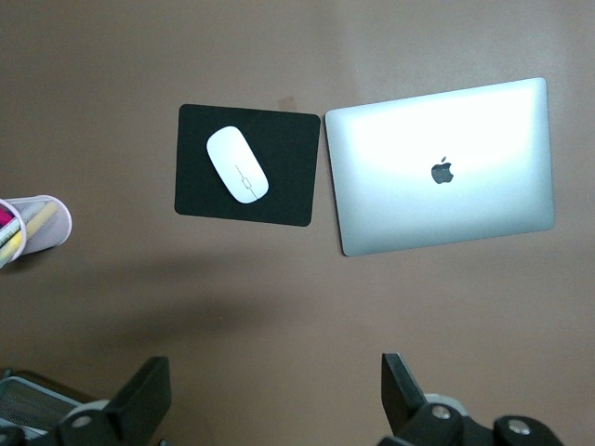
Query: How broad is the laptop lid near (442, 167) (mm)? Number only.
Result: 210
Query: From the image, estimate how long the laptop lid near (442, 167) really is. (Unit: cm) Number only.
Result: 30.2
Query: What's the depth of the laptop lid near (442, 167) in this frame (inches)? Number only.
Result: 19.9
